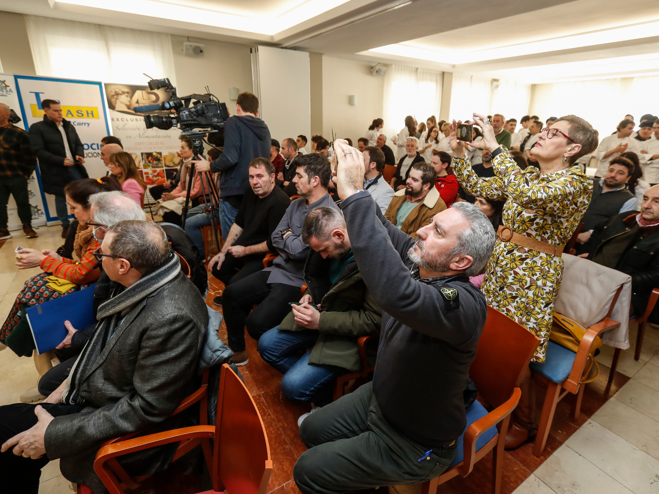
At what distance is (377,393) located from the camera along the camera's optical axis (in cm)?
115

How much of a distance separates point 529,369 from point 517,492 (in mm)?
496

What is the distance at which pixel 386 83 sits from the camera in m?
7.88

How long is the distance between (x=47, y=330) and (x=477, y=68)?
8733 millimetres

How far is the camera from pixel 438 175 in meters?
2.99

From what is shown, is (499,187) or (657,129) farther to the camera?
(657,129)

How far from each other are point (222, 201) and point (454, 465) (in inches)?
111

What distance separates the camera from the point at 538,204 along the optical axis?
4.52ft

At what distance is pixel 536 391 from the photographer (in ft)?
6.41

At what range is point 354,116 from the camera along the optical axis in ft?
25.6

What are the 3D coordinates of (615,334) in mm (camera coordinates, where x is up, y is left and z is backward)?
(-422, -1385, -1593)

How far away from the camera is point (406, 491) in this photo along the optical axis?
146 centimetres

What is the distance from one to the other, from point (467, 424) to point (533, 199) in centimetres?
91

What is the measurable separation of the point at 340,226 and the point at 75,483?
1355 mm

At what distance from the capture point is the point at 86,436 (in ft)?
3.63

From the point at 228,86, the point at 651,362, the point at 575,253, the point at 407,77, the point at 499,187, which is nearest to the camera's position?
the point at 499,187

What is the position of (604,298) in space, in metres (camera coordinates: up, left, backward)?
(-0.23, -1.26, -1.51)

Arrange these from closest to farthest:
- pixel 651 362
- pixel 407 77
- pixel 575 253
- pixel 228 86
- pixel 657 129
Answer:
pixel 651 362 < pixel 575 253 < pixel 657 129 < pixel 228 86 < pixel 407 77

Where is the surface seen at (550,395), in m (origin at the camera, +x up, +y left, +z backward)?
(-0.65, -0.97, -1.47)

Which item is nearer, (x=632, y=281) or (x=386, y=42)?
(x=632, y=281)

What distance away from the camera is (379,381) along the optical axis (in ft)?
3.71

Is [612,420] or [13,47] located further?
[13,47]

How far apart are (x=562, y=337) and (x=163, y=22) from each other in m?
5.77
